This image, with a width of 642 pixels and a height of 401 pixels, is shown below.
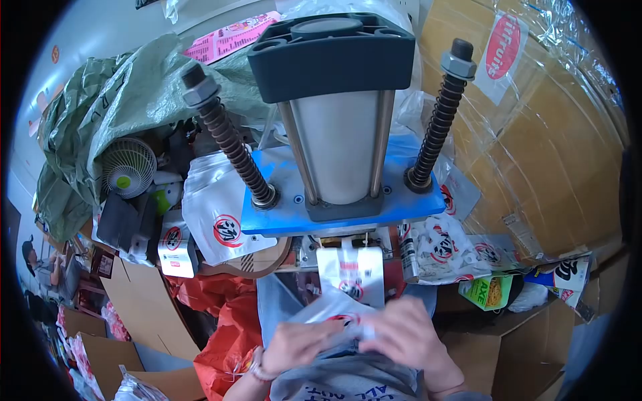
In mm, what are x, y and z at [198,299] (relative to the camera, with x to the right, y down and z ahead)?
(-640, 533, 814)

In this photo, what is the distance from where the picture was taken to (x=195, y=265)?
0.427 meters

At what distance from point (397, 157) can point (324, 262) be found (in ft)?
0.796

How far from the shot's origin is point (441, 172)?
29.5cm

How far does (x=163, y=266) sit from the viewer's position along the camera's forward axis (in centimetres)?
42.3

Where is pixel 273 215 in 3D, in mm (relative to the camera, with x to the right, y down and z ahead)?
(-55, 21, 221)

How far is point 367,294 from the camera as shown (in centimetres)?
34.9

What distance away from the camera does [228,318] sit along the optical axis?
74.5 cm

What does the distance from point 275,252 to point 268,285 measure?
129mm

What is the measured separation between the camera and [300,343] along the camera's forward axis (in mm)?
213

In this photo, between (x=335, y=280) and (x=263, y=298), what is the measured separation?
0.234 meters

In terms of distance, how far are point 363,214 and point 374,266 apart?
17.5 centimetres

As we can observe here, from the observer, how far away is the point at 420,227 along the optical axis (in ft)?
1.326

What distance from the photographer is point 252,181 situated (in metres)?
0.197

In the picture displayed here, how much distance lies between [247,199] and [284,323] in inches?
7.05

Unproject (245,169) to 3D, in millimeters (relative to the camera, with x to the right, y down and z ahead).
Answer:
(-71, -25, 177)

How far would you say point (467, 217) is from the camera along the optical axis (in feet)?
0.984
